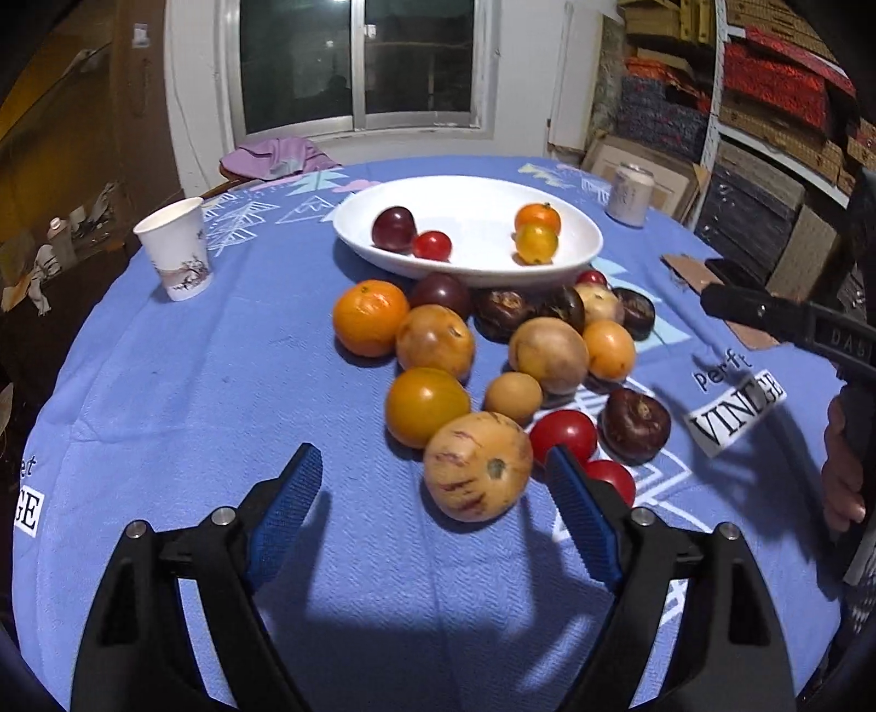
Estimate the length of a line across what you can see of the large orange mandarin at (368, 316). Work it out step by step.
Actual size ≈ 4.6 cm
Opposite edges: (353, 354), (382, 281)
Size in pixels = sqrt((382 - 353)^2 + (354 - 281)^2) = 79 px
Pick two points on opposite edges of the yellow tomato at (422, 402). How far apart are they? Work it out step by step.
Actual size ≈ 3.7 cm
Opposite edges: (388, 430), (454, 378)
Size in pixels = sqrt((454 - 388)^2 + (430 - 378)^2) = 84 px
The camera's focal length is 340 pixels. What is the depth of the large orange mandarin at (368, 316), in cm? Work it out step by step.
Depth = focal length * actual size / size in pixels = 340 * 4.6 / 79 = 19.8 cm
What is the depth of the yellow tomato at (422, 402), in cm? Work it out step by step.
Depth = focal length * actual size / size in pixels = 340 * 3.7 / 84 = 15.0 cm
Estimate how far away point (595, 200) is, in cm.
47.4
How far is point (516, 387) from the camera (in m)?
0.160
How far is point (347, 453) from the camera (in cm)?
15.6
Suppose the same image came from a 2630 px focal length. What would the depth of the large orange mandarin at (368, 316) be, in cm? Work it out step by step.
Depth = focal length * actual size / size in pixels = 2630 * 4.6 / 79 = 153.1 cm
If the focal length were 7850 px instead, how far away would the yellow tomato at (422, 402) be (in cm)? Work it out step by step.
Depth = focal length * actual size / size in pixels = 7850 * 3.7 / 84 = 345.8 cm
